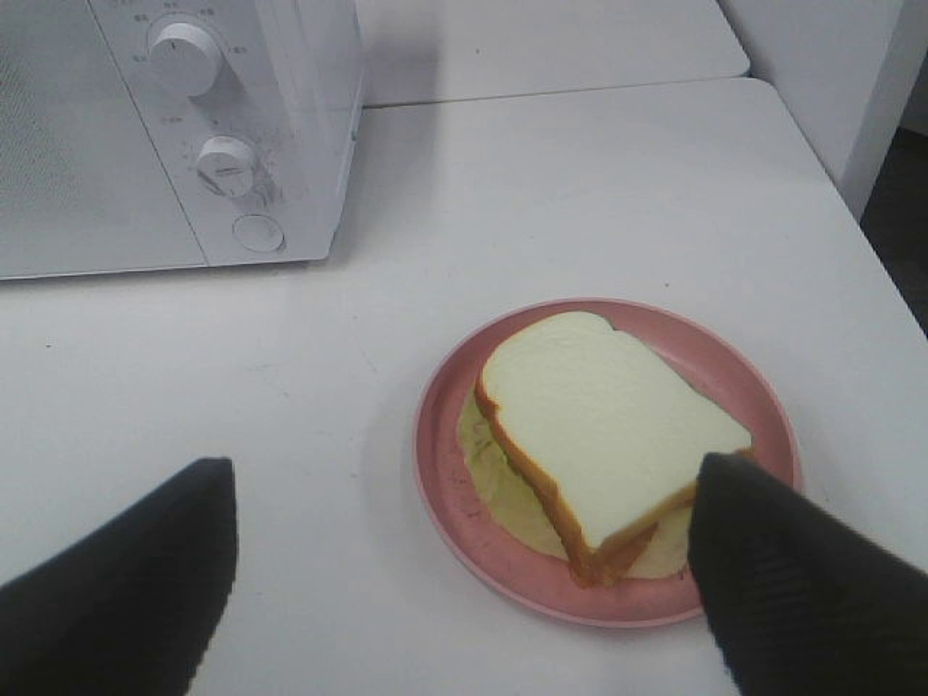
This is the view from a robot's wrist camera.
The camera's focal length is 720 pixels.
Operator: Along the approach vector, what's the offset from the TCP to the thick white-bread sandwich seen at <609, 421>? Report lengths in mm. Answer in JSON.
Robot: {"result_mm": 236}
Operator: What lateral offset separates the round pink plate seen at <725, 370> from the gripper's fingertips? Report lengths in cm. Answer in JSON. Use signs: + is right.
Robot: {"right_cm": 16.3}
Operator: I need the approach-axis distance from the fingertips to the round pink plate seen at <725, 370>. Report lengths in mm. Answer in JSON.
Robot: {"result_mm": 292}
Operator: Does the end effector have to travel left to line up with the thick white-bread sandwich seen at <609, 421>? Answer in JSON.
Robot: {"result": false}
